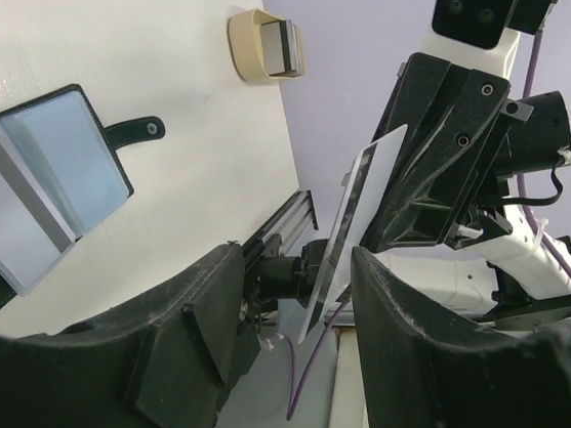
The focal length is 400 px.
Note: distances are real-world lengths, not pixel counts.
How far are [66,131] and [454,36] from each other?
10.85 inches

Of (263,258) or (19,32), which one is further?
(263,258)

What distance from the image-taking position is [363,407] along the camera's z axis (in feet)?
2.809

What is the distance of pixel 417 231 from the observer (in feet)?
0.766

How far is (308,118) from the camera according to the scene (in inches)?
31.67

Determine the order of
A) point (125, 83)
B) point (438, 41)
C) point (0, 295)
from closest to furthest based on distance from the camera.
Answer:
point (438, 41) < point (0, 295) < point (125, 83)

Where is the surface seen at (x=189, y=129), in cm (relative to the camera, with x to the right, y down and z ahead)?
(-11.1, -9.8, 46.8)

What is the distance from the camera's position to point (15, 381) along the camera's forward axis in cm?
4.3

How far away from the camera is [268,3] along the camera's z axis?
0.748 m

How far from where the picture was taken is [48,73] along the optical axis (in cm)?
30.4

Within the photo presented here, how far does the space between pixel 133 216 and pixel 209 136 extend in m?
0.174

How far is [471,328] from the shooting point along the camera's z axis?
0.239ft

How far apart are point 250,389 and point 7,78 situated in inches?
17.79

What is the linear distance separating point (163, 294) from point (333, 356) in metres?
0.903

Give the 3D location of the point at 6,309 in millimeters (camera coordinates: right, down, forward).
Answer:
(-178, 61, 264)

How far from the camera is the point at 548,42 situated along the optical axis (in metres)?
0.626

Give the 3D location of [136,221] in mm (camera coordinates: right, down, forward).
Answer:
(-137, 7, 379)

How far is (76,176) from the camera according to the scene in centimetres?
30.8

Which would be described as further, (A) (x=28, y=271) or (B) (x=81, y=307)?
(B) (x=81, y=307)

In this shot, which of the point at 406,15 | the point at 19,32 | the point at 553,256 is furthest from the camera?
the point at 406,15

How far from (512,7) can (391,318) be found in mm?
205

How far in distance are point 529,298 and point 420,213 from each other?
0.346 metres

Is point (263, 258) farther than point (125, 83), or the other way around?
point (263, 258)
